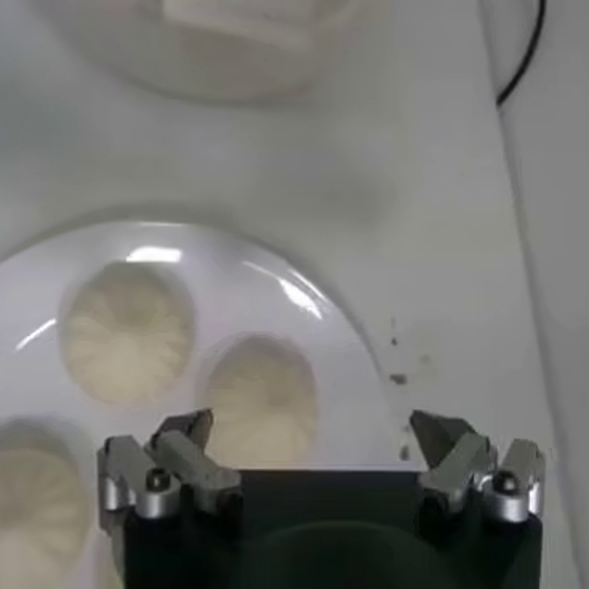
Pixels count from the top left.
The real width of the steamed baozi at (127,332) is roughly 8.2 centimeters.
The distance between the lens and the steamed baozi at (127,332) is 34.0 centimeters.
